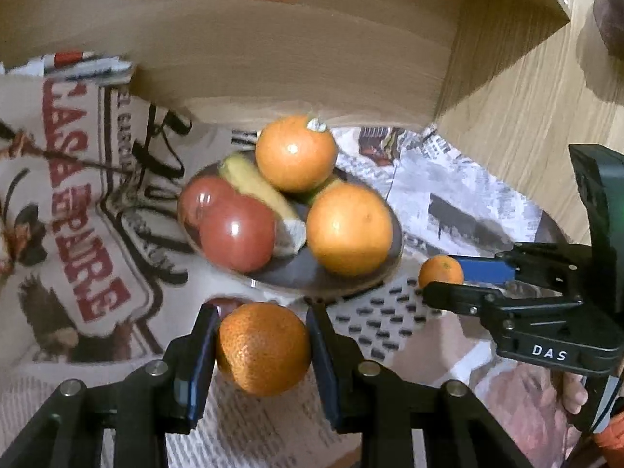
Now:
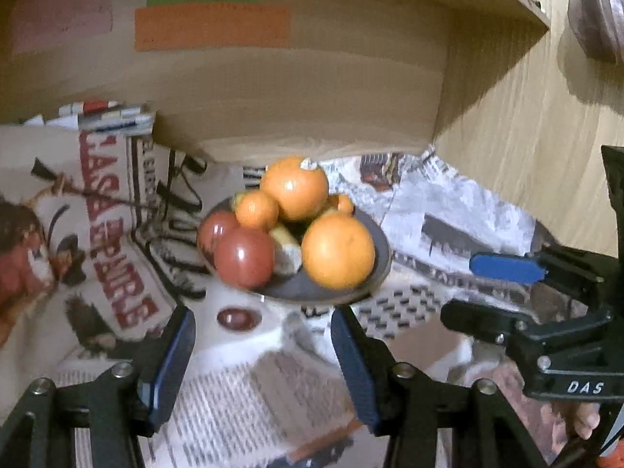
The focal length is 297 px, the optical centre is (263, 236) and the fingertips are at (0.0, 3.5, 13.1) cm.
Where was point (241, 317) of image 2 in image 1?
[233, 308]
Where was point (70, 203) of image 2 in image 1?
[30, 167]
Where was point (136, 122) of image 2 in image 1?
[112, 70]
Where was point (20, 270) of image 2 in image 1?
out of view
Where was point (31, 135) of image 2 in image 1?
out of view
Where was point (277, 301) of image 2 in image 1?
[275, 289]
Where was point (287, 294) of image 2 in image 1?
[288, 279]
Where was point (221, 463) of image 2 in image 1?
out of view
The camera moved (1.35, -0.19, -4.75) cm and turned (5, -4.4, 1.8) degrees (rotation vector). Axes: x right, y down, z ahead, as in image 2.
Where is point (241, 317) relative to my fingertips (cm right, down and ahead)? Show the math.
Match in image 1: (233, 308)
Lens distortion: small
With the camera's turn undone = (233, 308) rotated by (-5, 4.4, -1.8) degrees = (258, 336)
Disparity in y = 336 - 317 = 19 px
Pixels from centre = 336 - 236 = 100 px
Depth = (focal length * move down - pixels from centre * move ahead) / disparity = (297 * (-0.19) - 100 * (-4.75)) / 19 = (-56.43 - (-475)) / 19 = 418.57 / 19 = 22.0 cm
Right of the camera ~ -1.7 cm
Down from the camera ~ 6.2 cm
Offset = (right, down, depth) - fingertips = (-1.7, 6.2, 22.0) - (0.0, 3.5, 13.1) = (-1.7, 2.7, 8.9) cm
Would closing now pinch that exact spot? no
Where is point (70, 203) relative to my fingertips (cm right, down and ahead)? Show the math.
Match in image 1: (30, 167)
Lens distortion: too large to triangulate
Depth by eye ~ 25.2 cm
Right of the camera ~ -19.5 cm
Down from the camera ~ -3.3 cm
Offset = (right, down, depth) - fingertips = (-19.5, -3.3, 25.2) - (0.0, 3.5, 13.1) = (-19.5, -6.8, 12.1) cm
Would closing now pinch that exact spot? no
